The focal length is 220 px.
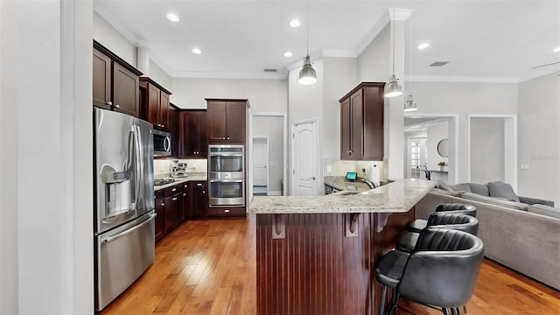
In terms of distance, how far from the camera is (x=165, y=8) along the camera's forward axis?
3131mm

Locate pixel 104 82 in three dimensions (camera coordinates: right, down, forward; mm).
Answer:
(-1765, -753, 2234)

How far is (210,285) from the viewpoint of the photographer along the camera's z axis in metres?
2.34

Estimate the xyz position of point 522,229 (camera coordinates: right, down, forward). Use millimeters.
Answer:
(2693, 801, 2463)

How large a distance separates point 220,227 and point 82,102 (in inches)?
130

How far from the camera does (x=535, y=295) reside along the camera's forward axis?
215 cm

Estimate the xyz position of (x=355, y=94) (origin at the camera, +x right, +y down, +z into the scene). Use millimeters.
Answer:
(1235, -1021, 3623)

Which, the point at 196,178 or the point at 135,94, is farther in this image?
the point at 196,178

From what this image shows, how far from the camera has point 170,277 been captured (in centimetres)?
250

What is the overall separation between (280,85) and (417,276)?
5091mm

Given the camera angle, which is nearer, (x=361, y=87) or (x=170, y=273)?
(x=170, y=273)

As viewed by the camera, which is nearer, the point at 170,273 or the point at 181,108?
the point at 170,273

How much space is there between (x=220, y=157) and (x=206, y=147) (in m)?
0.56

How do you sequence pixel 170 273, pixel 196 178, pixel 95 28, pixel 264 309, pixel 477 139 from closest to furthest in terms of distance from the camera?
pixel 264 309 → pixel 170 273 → pixel 95 28 → pixel 196 178 → pixel 477 139

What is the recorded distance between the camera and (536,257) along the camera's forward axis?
235 centimetres

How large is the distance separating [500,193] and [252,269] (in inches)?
206

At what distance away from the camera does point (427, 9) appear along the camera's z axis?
310cm

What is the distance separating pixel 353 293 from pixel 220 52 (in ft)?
14.7

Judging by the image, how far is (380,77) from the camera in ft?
11.9

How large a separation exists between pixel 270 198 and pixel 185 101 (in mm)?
4700

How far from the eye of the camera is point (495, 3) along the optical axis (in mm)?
2998

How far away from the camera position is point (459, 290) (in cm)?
120

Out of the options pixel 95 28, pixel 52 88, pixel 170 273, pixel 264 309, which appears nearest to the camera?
pixel 52 88
